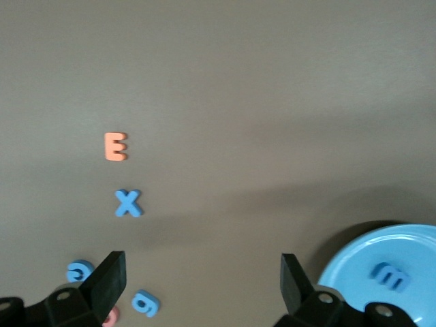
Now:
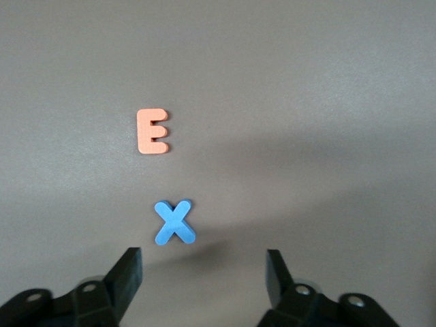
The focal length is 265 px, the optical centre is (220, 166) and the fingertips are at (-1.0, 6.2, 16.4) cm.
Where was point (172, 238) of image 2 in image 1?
[125, 213]
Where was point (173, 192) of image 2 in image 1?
[128, 184]
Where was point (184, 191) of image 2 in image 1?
[136, 184]
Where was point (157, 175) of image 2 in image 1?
[116, 173]
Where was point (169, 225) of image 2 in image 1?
[124, 205]
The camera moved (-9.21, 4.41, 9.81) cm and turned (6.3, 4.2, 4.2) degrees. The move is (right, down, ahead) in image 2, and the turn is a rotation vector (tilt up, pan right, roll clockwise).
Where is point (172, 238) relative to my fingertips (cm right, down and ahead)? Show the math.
In image 1: (125, 213)
Lens distortion: small
Without the rotation = (125, 213) rotated by (-6.3, -4.2, -4.2) degrees = (104, 254)
Disparity in x = 104 - 172 = -68 px
Pixels from centre = 104 - 220 = -116 px
Depth = (focal length × move right - pixels from centre × move ahead) / disparity = (265 × (-9.21) - (-116) × 9.81) / (-68) = (-2440.65 - (-1137.96)) / (-68) = -1302.69 / (-68) = 19.2 cm
Right of the camera = (x - centre x) × depth / focal length = (172 - 220) × 19.2 / 265 = -3.5 cm
Down from the camera = (y - centre y) × depth / focal length = (238 - 166) × 19.2 / 265 = 5.2 cm
Offset = (right, down, depth) - fingertips = (-3.5, 5.2, 19.2) - (-1.0, 6.2, 16.4) = (-2.5, -1.0, 2.8) cm
Would closing now pinch that exact spot? no
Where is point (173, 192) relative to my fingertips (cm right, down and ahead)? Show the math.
In image 1: (128, 184)
Lens distortion: small
Without the rotation = (128, 184) rotated by (-6.3, -4.2, -4.2) degrees = (107, 222)
Disparity in x = 107 - 173 = -66 px
Pixels from centre = 107 - 220 = -113 px
Depth = (focal length × move right - pixels from centre × move ahead) / disparity = (265 × (-9.21) - (-113) × 9.81) / (-66) = (-2440.65 - (-1108.53)) / (-66) = -1332.12 / (-66) = 20.2 cm
Right of the camera = (x - centre x) × depth / focal length = (173 - 220) × 20.2 / 265 = -3.6 cm
Down from the camera = (y - centre y) × depth / focal length = (192 - 166) × 20.2 / 265 = 2.0 cm
Offset = (right, down, depth) - fingertips = (-3.6, 2.0, 20.2) - (-1.0, 6.2, 16.4) = (-2.6, -4.2, 3.8) cm
Would closing now pinch that exact spot? no
